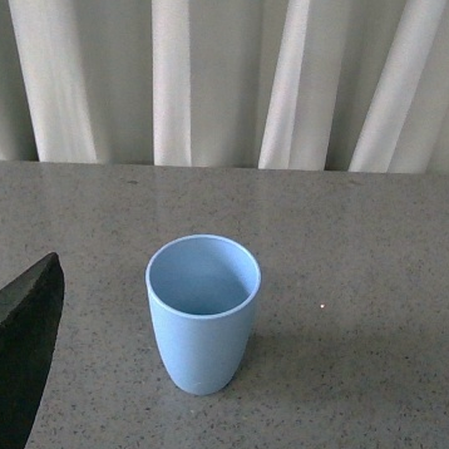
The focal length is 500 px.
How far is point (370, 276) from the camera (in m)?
0.49
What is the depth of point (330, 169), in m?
0.68
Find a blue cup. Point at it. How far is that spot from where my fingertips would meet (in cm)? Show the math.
Where the fingertips would meet: at (264, 272), depth ~ 10.2 cm
Blue cup: at (202, 277), depth ~ 39.1 cm
Ahead = object depth - fingertip depth = 39.1 - 10.2 = 28.9 cm
Right of the fingertips ~ -2.3 cm
Down from the fingertips ~ 6.5 cm
Total distance = sqrt(ahead**2 + right**2 + down**2) = sqrt(28.9**2 + (-2.3)**2 + 6.5**2) = 29.7 cm
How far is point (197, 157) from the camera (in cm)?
65.1
